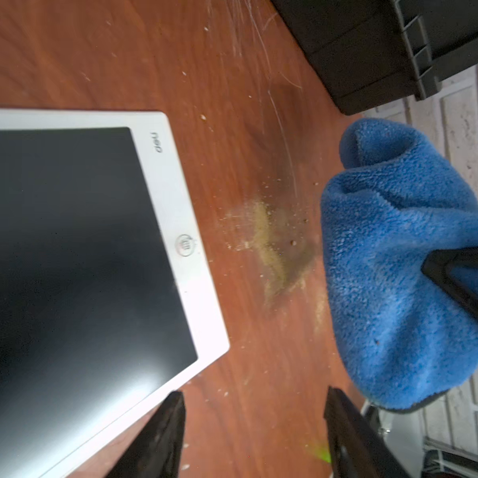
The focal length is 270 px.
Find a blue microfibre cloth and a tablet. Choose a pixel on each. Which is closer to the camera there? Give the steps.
Blue microfibre cloth: pixel (400, 208), depth ≈ 17.1 cm
Tablet: pixel (53, 314), depth ≈ 12.3 cm
Compare the depths: 12.3 < 17.1
Closer: tablet
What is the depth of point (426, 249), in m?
0.168
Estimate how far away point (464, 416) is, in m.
0.515
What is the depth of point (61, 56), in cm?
13.3
